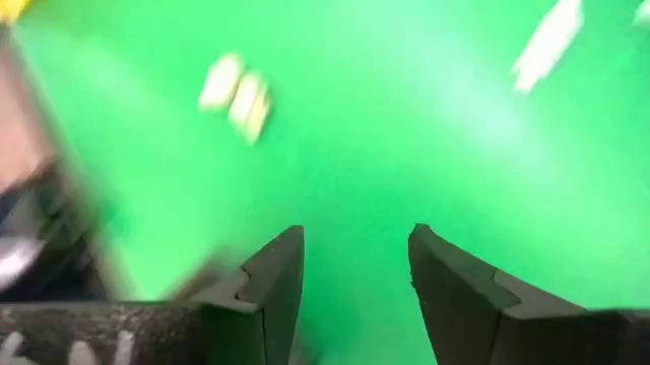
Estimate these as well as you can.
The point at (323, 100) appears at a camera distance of 30.8 cm.
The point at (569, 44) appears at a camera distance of 23.5 cm.
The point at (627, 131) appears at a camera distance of 22.1 cm.
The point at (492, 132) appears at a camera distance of 25.0 cm.
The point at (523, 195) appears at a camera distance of 24.2 cm.
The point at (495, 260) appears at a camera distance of 24.3 cm.
